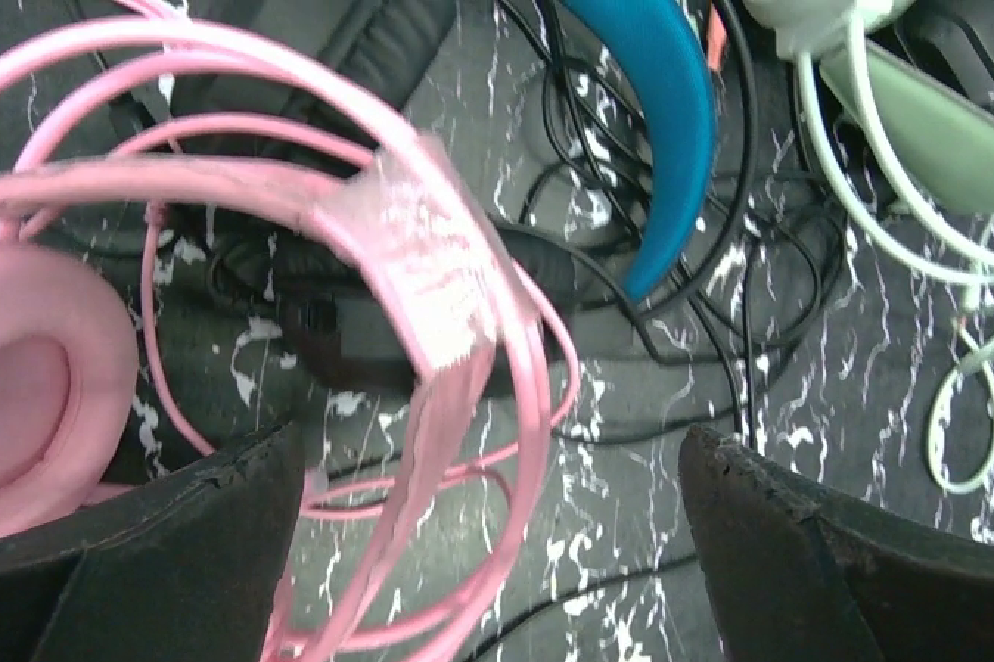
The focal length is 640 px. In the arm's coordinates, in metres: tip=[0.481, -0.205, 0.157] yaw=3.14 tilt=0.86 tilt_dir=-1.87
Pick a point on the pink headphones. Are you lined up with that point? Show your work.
Pink headphones: at (9, 328)
Going straight down, the gripper lands at: (391, 380)
Offset right in the picture ≈ -0.115 m
Offset up in the picture ≈ 0.025 m
Picture right, in the arm's axes = (cos(yaw), sin(yaw)) = (cos(3.14), sin(3.14)) = (-1.000, 0.002)
Picture up, in the arm's axes = (-sin(yaw), cos(yaw)) = (-0.002, -1.000)
Move = offset right × picture right + offset up × picture up = -0.115 × (-1.000, 0.002) + 0.025 × (-0.002, -1.000) = (0.115, -0.025) m
New position = tip + move = (0.481, -0.205) + (0.115, -0.025) = (0.596, -0.230) m
Length of the move = √(0.115² + (-0.025)²) = 0.118 m
Lined up (within 0.02 m)? 0.118 ≥ 0.02, so no
